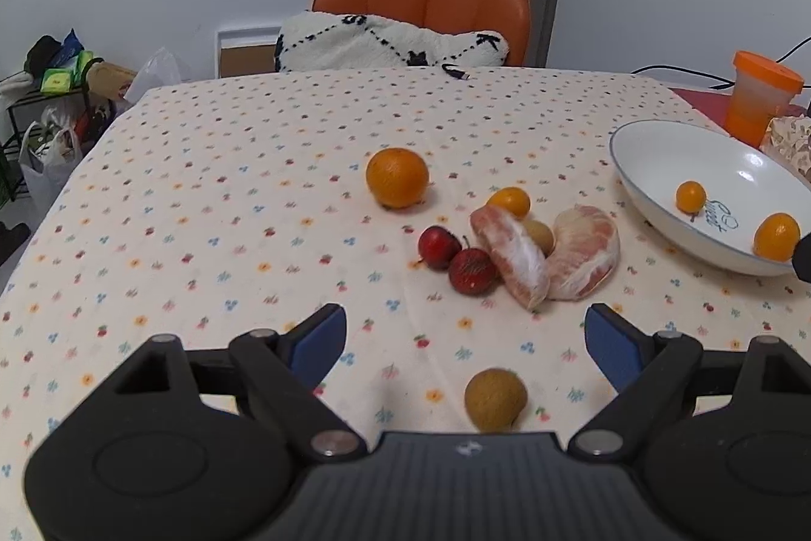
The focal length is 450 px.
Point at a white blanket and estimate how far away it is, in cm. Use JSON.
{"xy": [315, 40], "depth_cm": 81.0}
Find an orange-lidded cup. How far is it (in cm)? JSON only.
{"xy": [767, 84], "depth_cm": 45.2}
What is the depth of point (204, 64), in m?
1.470
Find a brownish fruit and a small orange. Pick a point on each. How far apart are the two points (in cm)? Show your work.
Brownish fruit: pixel (494, 393), depth ≈ 17.1 cm
Small orange: pixel (396, 174), depth ≈ 28.2 cm
Difference in the image plane ≈ 11.0 cm
Depth difference = 28.2 - 17.1 = 11.1 cm
Total distance = √(difference in the image plane² + depth difference²) = √(11.0² + 11.1²) = 15.6 cm
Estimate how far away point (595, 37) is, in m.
1.550
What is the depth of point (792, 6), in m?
0.764
